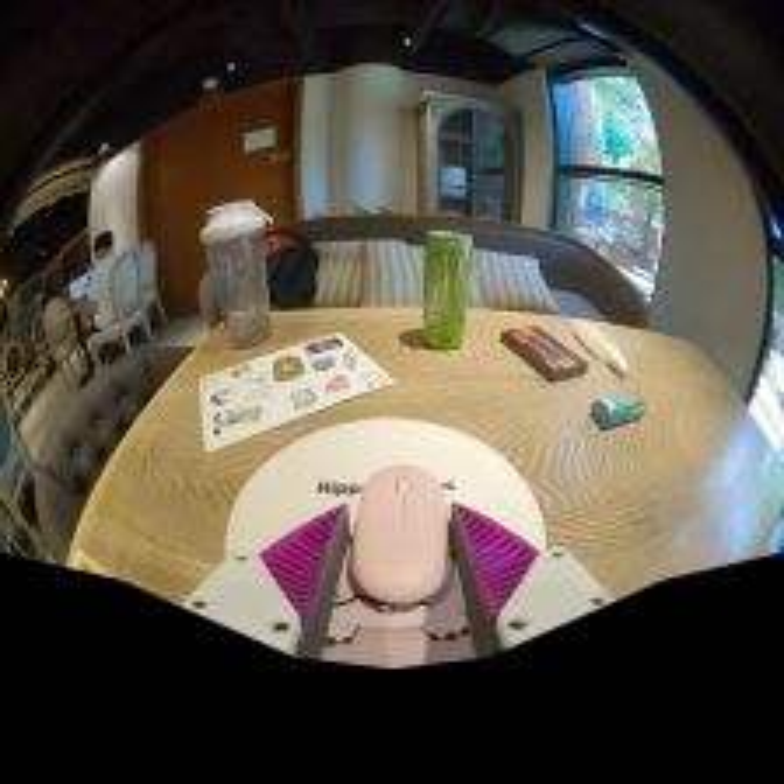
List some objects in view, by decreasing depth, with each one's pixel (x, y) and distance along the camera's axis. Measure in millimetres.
glass door cabinet: [467, 148]; 1821 mm
striped cushion: [341, 264]; 1206 mm
black backpack: [288, 271]; 1141 mm
striped cushion: [393, 271]; 1102 mm
striped cushion: [505, 281]; 1089 mm
white tube: [593, 337]; 411 mm
black and red box: [533, 344]; 386 mm
green beverage can: [446, 292]; 356 mm
white sticker sheet: [243, 400]; 319 mm
clear plastic bottle: [232, 236]; 317 mm
blue battery: [621, 411]; 266 mm
white round placemat: [327, 470]; 239 mm

